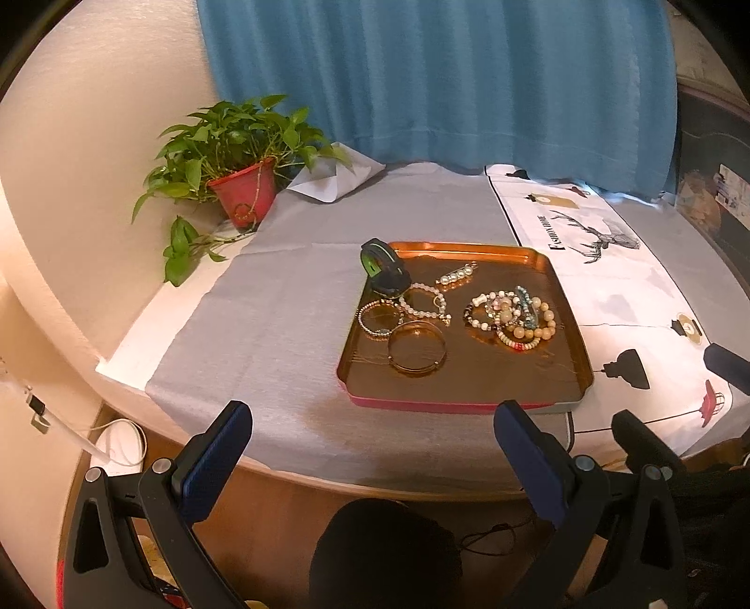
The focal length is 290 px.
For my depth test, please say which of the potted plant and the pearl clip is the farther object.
potted plant
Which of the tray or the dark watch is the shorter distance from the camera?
tray
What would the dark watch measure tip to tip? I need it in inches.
3.0
